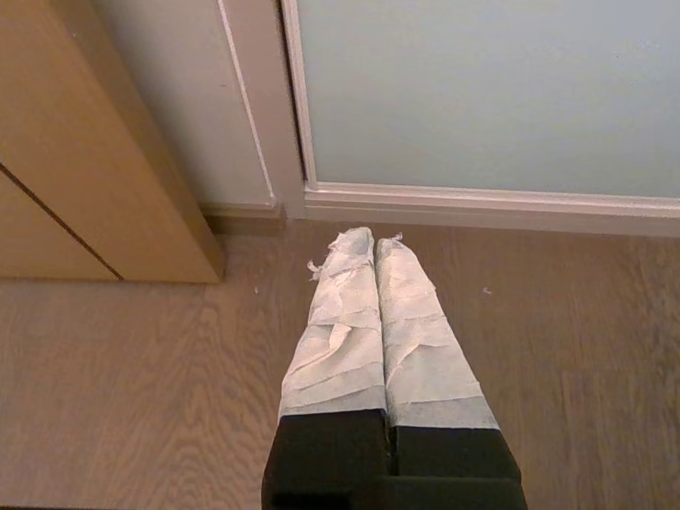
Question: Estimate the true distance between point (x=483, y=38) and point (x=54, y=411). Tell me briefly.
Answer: Roughly 29.6 inches.

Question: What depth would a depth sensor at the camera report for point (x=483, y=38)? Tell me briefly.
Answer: About 20.0 inches.

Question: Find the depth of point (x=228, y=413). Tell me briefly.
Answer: Somewhere near 27.5 inches.

